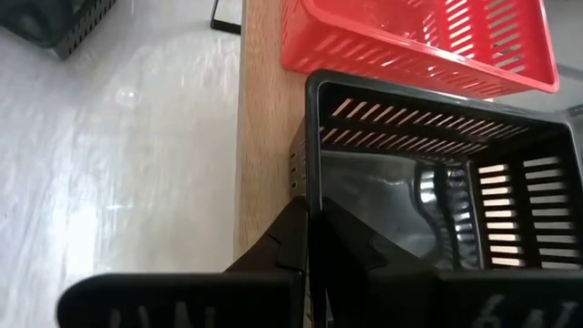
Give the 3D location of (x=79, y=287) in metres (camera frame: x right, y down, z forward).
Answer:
(-0.025, 0.015, 0.035)

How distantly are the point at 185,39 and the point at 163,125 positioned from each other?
3.57 inches

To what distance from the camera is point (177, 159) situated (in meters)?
0.268

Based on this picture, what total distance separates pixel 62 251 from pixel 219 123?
0.163 metres

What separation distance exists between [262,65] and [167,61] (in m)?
0.165

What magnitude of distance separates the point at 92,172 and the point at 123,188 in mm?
26

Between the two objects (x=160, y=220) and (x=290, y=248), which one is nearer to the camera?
(x=290, y=248)

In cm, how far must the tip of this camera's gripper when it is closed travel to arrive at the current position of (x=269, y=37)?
10.5

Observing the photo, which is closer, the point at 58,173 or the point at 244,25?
the point at 244,25

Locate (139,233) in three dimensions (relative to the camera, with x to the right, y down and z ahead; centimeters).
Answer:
(-12.5, 5.8, 24.5)

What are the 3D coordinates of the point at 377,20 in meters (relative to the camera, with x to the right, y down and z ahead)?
(0.059, -0.097, 0.200)

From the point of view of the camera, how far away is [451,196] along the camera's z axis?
0.570 feet

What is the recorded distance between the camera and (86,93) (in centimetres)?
24.9

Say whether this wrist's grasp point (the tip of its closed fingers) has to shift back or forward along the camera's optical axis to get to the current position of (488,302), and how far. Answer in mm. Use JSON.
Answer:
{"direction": "back", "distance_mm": 72}

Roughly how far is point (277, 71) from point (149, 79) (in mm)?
167

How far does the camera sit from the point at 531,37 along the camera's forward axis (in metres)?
0.168

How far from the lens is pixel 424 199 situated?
0.168m

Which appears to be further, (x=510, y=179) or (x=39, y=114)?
(x=39, y=114)

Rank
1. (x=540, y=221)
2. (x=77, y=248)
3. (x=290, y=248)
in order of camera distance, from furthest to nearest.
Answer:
(x=77, y=248) > (x=540, y=221) > (x=290, y=248)

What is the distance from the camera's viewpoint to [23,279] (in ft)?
0.694

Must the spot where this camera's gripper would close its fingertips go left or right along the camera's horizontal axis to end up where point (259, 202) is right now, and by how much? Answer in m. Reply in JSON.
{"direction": "left", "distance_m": 0.026}

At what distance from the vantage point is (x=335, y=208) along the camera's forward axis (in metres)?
0.094

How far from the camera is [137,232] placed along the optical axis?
244mm

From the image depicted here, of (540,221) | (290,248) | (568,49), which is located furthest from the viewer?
(568,49)

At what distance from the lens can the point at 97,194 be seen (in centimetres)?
23.9

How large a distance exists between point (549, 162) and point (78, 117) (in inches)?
12.67

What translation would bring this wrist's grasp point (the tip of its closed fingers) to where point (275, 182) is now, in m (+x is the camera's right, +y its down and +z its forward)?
(-0.018, -0.009, 0.039)
